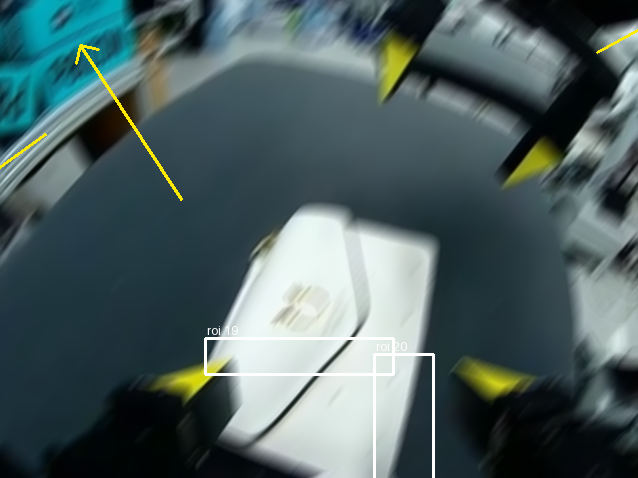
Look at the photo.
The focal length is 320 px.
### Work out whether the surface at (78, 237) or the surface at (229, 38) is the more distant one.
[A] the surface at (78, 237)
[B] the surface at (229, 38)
B

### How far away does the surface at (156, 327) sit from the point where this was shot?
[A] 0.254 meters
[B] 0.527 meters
A

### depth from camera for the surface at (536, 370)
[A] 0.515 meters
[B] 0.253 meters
B

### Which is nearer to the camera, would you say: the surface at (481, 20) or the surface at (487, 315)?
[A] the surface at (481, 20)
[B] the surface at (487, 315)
B

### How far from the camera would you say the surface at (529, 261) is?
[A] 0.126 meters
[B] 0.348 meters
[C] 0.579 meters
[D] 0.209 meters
B

